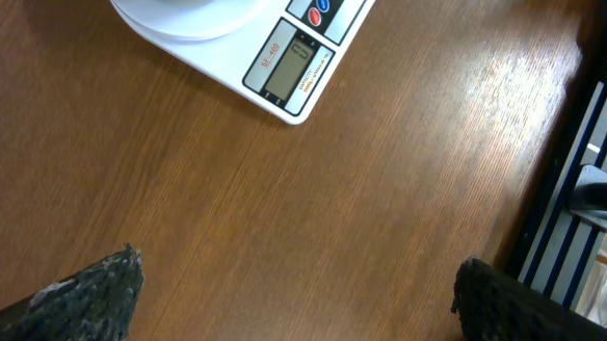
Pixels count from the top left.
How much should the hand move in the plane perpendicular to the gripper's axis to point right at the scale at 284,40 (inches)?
left by 0.7 inches; up by 1.3 inches
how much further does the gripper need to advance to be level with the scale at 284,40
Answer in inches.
about 9.0 inches
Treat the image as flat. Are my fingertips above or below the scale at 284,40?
below
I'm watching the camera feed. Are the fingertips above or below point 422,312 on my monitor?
above
